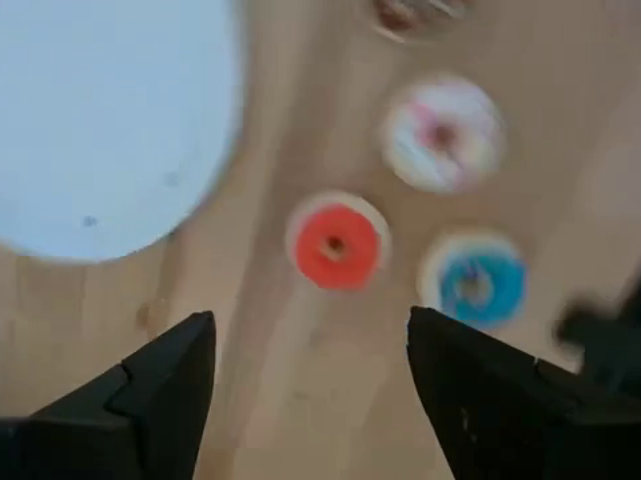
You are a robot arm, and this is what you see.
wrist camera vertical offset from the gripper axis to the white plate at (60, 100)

Up: 0.049 m

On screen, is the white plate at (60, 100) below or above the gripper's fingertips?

Above

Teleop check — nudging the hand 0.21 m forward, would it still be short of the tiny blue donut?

Nope

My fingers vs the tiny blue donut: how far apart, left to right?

Right: 0.093 m

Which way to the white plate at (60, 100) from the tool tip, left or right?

Left

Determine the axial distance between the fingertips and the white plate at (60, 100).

0.142 m

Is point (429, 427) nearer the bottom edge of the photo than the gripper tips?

Yep

